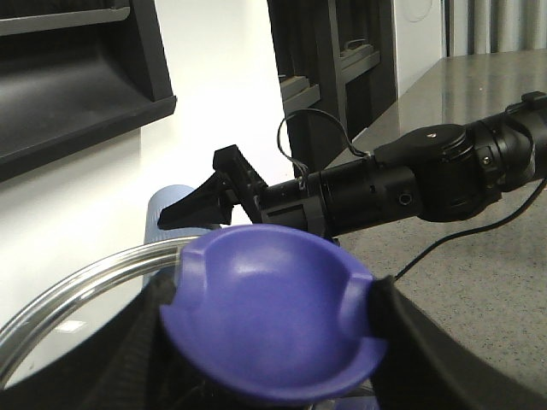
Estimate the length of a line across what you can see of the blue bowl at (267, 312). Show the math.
Physical size: about 5.4 cm
Opposite edges: (179, 281), (383, 354)
Size in pixels = sqrt((383 - 179)^2 + (354 - 281)^2) = 217 px
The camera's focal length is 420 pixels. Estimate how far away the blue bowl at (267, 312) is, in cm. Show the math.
Depth = focal length * physical size / size in pixels = 420 * 5.4 / 217 = 10.5 cm
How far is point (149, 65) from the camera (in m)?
0.495
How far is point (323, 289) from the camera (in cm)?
12.1
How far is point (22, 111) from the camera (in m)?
0.407
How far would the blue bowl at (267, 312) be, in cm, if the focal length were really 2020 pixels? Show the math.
Depth = focal length * physical size / size in pixels = 2020 * 5.4 / 217 = 50.3 cm
